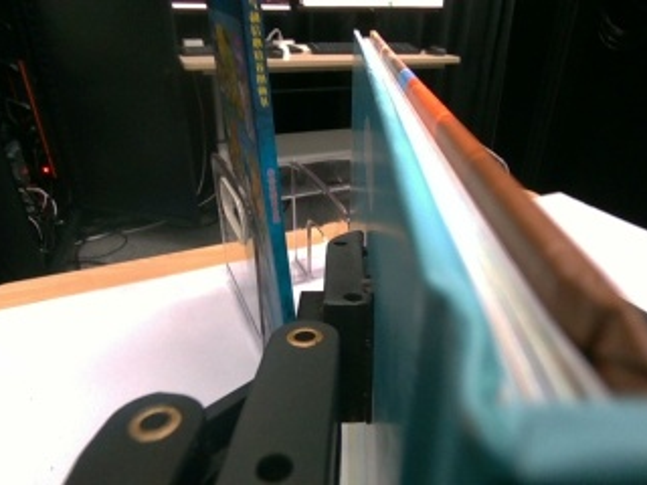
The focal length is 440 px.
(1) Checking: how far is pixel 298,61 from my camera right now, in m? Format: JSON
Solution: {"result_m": 1.515}
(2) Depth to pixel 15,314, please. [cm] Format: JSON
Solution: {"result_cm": 43.4}
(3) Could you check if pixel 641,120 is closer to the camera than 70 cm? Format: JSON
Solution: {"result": false}
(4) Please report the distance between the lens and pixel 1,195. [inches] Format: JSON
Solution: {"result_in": 51.7}
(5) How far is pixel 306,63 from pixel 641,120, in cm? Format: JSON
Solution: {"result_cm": 110.6}
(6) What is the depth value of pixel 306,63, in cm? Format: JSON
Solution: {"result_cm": 153.6}
